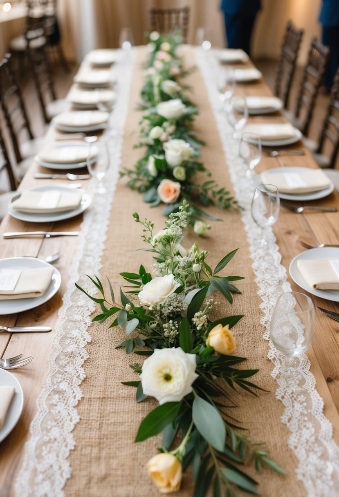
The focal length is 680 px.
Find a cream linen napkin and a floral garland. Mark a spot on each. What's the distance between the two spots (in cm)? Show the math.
Cream linen napkin: pixel (46, 201), depth ≈ 200.5 cm
Floral garland: pixel (186, 363), depth ≈ 135.4 cm
Offset in the image plane ≈ 53.7 cm
Depth offset = 200.5 - 135.4 = 65.1 cm
Distance = √(offset in the image plane² + depth offset²) = √(53.7² + 65.1²) = 84.4 cm
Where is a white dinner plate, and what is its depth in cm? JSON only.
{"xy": [51, 214], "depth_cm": 198.9}
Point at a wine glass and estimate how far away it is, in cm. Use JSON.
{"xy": [292, 325], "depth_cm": 148.6}
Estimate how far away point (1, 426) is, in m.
1.401
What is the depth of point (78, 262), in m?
1.815
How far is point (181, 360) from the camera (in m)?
1.353
